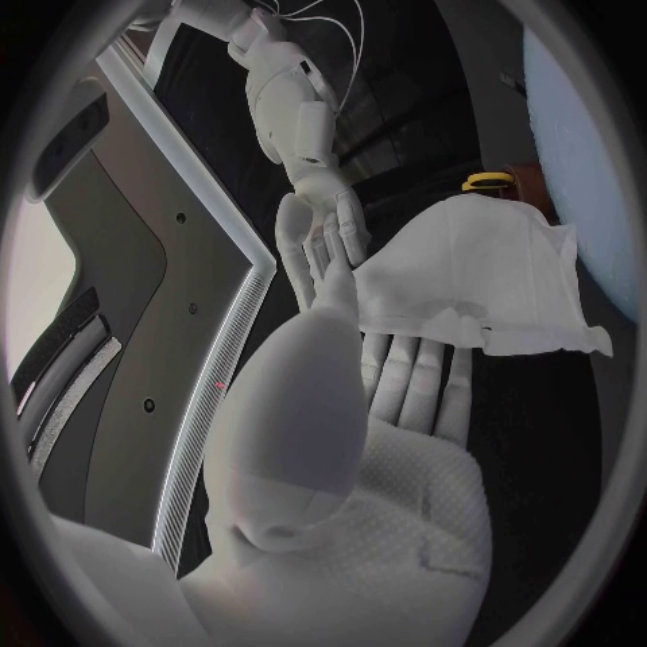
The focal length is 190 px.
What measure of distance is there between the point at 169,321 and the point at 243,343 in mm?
600

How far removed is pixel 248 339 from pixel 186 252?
0.742 meters

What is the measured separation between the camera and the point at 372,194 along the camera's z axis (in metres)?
1.074

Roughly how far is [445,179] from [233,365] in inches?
69.04

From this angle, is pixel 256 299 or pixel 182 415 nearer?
pixel 182 415

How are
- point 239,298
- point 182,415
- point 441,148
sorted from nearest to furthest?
point 441,148
point 182,415
point 239,298

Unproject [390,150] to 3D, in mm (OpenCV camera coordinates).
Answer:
(380, -824, 861)

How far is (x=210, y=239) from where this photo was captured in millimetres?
1231

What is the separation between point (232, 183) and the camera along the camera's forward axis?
1252mm

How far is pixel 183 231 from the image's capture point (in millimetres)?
1060

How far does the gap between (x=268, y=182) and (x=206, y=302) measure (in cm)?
87.2

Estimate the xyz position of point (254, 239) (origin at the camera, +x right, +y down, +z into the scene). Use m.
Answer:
(-0.643, -0.608, 1.502)

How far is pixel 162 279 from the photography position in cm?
95.6

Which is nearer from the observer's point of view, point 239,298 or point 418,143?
point 418,143

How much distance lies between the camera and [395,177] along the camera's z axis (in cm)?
94.5

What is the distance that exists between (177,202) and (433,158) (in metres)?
1.737

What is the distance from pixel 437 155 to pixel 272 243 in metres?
1.385

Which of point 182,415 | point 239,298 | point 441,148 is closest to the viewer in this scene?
point 441,148

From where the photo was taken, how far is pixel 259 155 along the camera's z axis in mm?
1063

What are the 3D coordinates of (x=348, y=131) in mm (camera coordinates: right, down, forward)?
(134, -918, 858)

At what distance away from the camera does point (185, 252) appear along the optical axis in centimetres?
108.2

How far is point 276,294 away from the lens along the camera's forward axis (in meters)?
1.466
